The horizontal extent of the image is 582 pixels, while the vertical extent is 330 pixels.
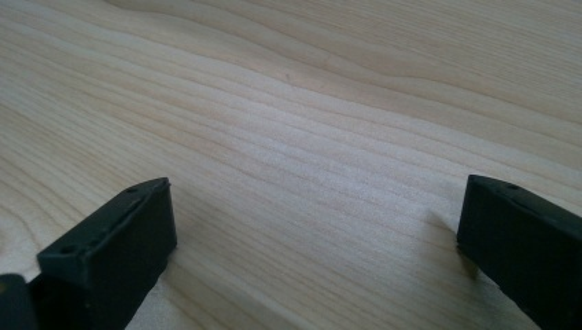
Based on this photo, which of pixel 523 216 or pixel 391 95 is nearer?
pixel 523 216

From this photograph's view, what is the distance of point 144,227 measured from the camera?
0.07 m

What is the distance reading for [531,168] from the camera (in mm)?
110

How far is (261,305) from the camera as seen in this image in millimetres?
89

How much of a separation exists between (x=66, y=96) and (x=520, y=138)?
0.607 ft

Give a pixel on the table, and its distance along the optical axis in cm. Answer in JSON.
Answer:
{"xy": [309, 124], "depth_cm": 11.8}

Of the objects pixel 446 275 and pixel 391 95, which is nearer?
pixel 446 275

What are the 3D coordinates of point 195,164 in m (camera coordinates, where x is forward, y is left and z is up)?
(0.110, 0.035, 0.001)

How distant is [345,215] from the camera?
10.2 cm

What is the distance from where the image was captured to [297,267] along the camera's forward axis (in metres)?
0.09

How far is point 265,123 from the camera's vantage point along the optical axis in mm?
118

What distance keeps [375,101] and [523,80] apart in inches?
2.67

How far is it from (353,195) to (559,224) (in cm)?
5.5

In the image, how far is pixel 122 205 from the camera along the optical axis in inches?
2.60

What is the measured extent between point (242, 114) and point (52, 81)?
8.5 cm

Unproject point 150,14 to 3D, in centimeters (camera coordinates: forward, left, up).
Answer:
(14.7, 6.9, 7.5)

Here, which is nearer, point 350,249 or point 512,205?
point 512,205

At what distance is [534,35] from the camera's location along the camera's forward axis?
0.465ft
